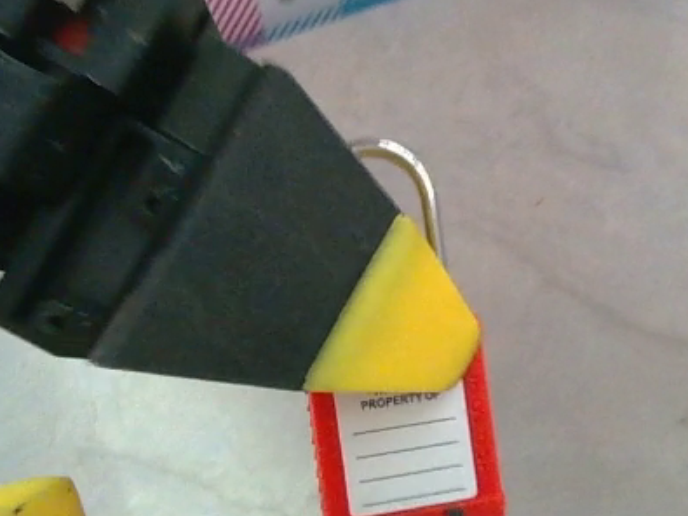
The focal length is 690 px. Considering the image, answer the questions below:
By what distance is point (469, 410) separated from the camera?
141mm

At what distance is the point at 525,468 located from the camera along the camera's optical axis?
1.105 feet

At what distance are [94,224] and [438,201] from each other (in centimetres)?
37.1

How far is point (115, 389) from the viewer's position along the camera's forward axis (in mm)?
404

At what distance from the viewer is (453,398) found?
14.1 centimetres

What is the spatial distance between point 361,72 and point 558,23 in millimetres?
194

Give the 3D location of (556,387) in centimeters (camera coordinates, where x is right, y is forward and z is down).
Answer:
(11.6, 36.5, 7.1)

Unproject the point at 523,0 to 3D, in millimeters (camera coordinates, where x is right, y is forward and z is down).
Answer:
(176, 654, -253)

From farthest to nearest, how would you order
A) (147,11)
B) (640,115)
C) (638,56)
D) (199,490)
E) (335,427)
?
(638,56) > (640,115) > (199,490) > (335,427) > (147,11)

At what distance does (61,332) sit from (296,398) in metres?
0.272

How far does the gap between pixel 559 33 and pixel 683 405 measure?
383 millimetres

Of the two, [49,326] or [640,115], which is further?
[640,115]

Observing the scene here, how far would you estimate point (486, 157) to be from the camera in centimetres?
50.1

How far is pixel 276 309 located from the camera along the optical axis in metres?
0.115

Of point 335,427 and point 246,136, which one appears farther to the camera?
point 335,427

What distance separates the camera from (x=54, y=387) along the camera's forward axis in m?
0.411

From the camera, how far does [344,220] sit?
4.57 inches

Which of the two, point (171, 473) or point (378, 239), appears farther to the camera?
point (171, 473)

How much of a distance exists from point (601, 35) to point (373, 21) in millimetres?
214

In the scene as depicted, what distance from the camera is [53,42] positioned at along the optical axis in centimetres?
11.1

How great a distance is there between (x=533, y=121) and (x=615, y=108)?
68mm

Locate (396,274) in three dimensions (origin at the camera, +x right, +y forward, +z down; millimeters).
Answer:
(9, 118, 3)

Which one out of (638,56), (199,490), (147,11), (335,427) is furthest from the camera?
(638,56)
